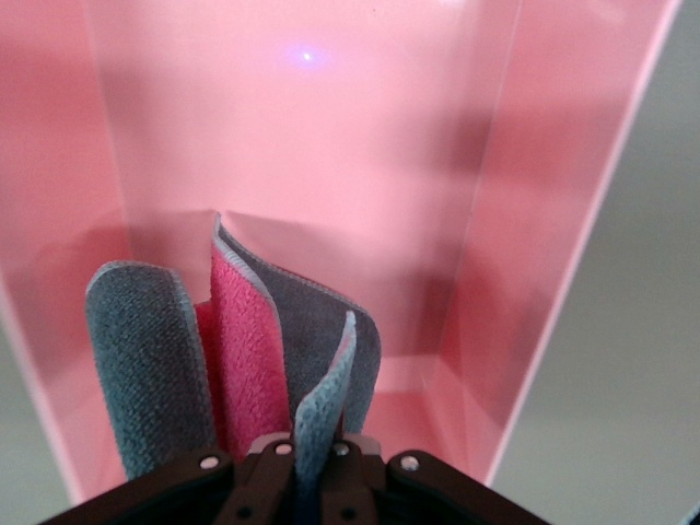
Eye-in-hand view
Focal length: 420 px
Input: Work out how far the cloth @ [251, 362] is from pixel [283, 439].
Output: roughly 0.053 m
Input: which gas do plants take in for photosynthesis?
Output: carbon dioxide
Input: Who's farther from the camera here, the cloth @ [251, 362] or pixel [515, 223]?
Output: pixel [515, 223]
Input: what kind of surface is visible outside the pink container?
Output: a plain grey surface
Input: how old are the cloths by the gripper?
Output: Can't tell their age from a photo.
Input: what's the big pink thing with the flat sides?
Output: a plastic bin
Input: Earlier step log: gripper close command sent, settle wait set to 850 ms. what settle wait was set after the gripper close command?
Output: 850 ms
